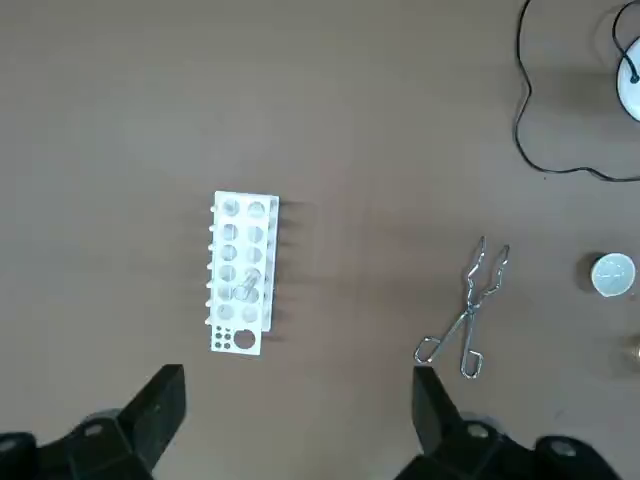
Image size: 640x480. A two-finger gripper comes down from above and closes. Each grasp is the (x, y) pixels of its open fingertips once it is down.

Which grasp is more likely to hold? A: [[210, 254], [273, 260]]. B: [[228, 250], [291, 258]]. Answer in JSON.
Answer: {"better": "A", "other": "finger_hits_object"}

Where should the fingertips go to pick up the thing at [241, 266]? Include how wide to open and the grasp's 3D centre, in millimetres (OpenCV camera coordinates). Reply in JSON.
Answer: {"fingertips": [[209, 261], [271, 267]], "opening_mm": 90, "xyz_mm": [-116, 27, 556]}

